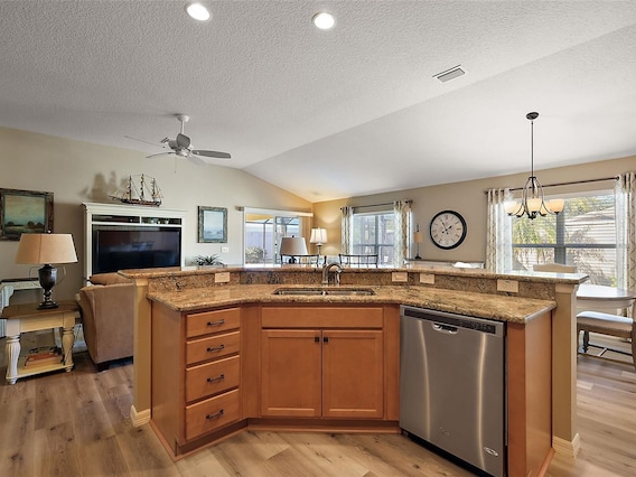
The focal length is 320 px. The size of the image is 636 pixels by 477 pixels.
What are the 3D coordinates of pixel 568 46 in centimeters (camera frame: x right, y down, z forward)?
(200, -153, 250)

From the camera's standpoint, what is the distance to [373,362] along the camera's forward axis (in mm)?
2074

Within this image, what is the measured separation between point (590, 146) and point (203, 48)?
4571 millimetres

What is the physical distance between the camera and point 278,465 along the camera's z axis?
1.84 m

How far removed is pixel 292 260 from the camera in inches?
237

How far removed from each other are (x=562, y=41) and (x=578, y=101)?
3.48 feet

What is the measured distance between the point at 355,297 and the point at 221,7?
2182 millimetres

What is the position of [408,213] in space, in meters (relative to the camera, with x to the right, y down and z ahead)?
(1.82, -0.51, 6.40)

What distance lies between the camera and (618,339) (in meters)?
4.04

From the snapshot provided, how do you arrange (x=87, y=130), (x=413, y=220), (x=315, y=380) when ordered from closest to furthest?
(x=315, y=380) → (x=87, y=130) → (x=413, y=220)

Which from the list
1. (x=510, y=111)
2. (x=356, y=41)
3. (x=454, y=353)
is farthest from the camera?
(x=510, y=111)

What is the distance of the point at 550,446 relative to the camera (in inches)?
73.4

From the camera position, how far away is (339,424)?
2160 mm

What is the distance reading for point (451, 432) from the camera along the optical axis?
180 cm

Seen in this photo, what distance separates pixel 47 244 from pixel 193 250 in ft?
12.1

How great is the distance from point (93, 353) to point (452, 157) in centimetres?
517

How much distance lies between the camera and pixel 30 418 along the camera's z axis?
93.0 inches

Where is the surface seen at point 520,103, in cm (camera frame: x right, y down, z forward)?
(217, -144, 337)

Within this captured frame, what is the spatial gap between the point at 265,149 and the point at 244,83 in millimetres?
2482

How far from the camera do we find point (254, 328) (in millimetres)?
2122

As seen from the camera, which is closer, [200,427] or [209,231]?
[200,427]

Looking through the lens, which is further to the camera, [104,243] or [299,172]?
[299,172]

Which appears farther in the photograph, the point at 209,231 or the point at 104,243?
the point at 209,231
